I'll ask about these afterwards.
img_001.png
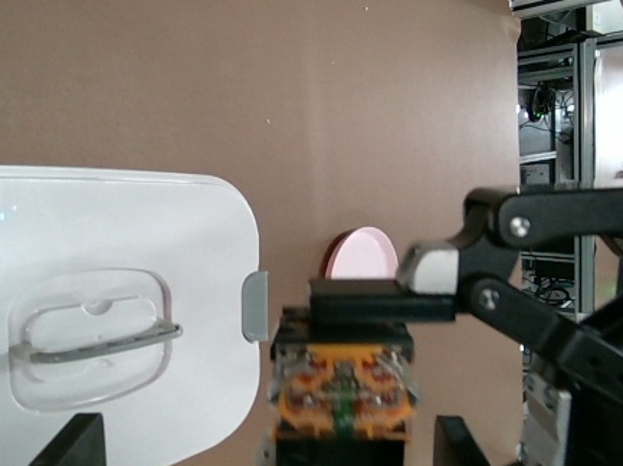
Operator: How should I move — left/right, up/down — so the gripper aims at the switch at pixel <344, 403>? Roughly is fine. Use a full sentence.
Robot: The end effector points straight at the switch at pixel <344, 403> after shifting 2 centimetres right and 2 centimetres up.
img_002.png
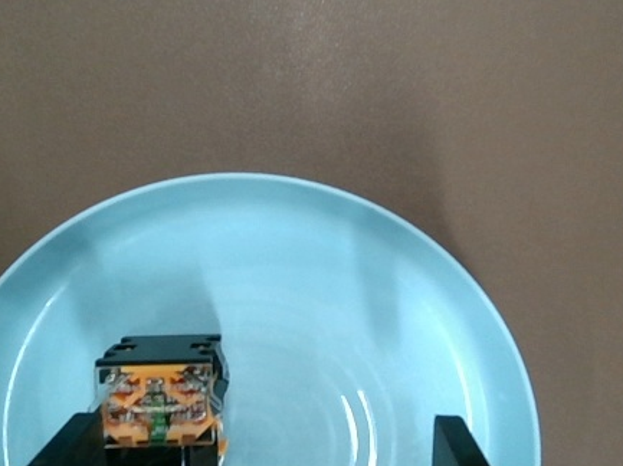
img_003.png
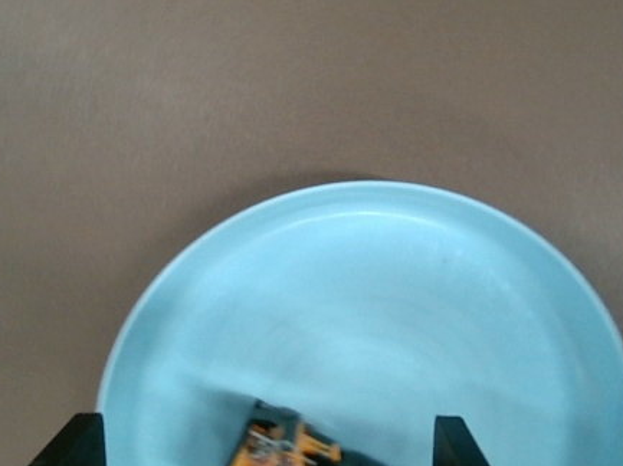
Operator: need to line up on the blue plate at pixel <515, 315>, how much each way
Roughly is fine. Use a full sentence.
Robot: For a straight-on approach to the blue plate at pixel <515, 315>, shift the end effector 9 centimetres right and 3 centimetres up.
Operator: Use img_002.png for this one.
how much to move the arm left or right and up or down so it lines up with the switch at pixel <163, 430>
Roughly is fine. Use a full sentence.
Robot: To aim the arm at the switch at pixel <163, 430>, jog it 3 centimetres left and 1 centimetre up.
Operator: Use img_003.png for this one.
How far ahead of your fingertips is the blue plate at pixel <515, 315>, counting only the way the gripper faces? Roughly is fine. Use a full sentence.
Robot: The blue plate at pixel <515, 315> lies ahead of the gripper tips, along the gripper axis, by 4 centimetres.
